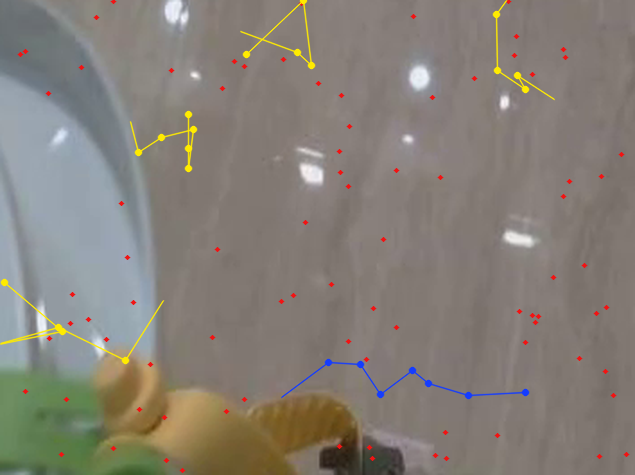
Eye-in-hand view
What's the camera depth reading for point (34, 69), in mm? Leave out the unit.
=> 291
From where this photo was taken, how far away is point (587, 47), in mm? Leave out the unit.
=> 519
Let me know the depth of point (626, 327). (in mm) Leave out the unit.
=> 455
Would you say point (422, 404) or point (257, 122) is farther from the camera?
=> point (257, 122)
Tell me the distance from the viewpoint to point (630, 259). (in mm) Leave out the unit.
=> 469
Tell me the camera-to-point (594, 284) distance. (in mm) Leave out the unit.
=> 468
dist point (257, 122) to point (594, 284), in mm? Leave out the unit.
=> 309
